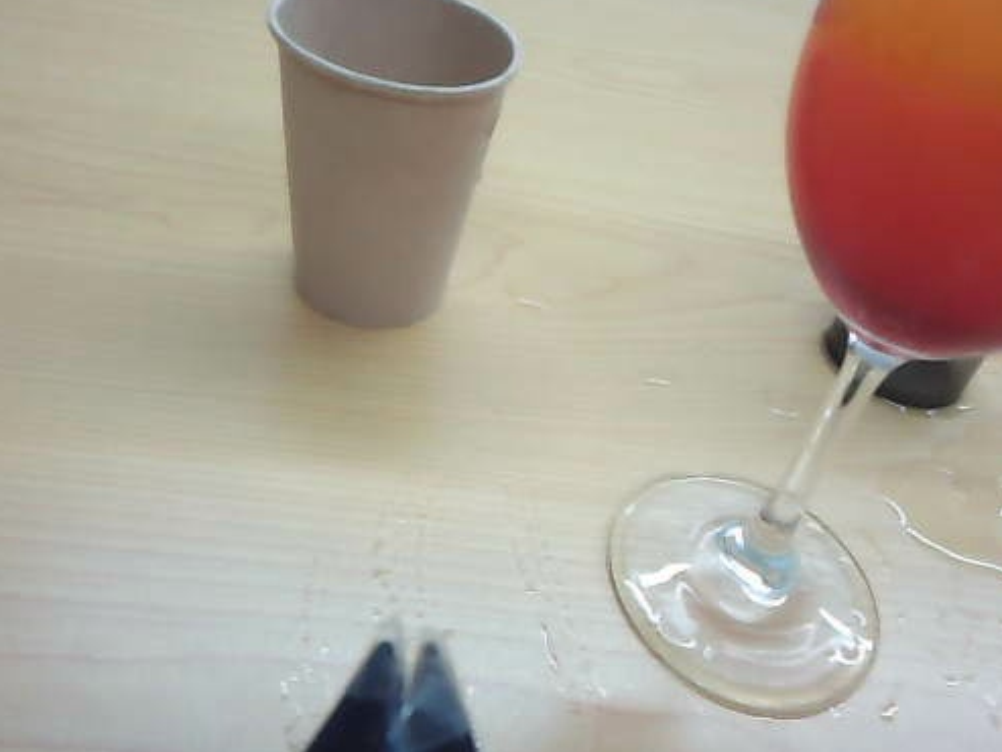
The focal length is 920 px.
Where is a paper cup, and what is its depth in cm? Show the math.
Position in the image: (385, 155)
Edge pixels: (288, 160), (490, 141)
Span in the image = √((490 − 288)² + (160 − 141)²) = 203 px
True span ≈ 6.1 cm
Distance = focal length × true span ÷ span in the image = 920 × 6.1 ÷ 203 = 27.6 cm
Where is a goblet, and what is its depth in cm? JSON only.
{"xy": [966, 147], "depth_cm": 14.1}
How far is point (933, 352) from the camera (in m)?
0.17
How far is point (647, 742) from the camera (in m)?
0.21
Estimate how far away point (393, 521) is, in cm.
24.9
